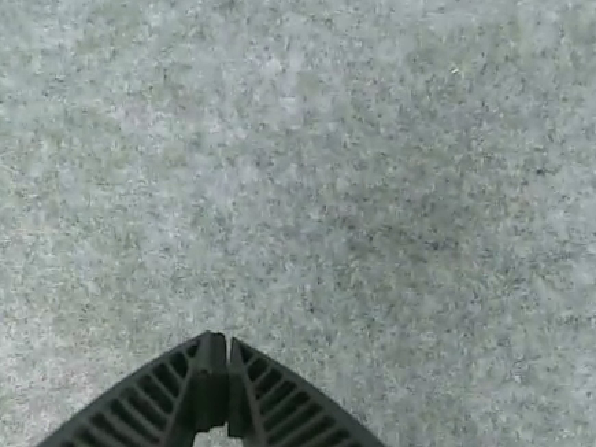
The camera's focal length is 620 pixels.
Prompt: Estimate the camera's range to point (407, 172).
Options: 0.255 m | 0.120 m
Response: 0.255 m

Prompt: Let me know the depth of point (511, 288).
Options: 0.546 m | 2.635 m | 0.248 m | 1.199 m
Response: 0.248 m

Prompt: how far apart point (443, 244) and point (407, 172)
Options: 0.134 m | 0.066 m | 0.033 m | 0.271 m
Response: 0.033 m

Prompt: Depth reading at point (456, 242)?
Options: 0.250 m | 0.026 m | 0.056 m | 0.118 m
Response: 0.250 m

Prompt: Point (443, 244) is further than point (188, 361) by how much?
Options: 0.084 m | 0.055 m | 0.128 m
Response: 0.128 m

Prompt: Compute the depth of point (359, 431) in camera coordinates.
Options: 0.067 m | 0.101 m
Response: 0.101 m

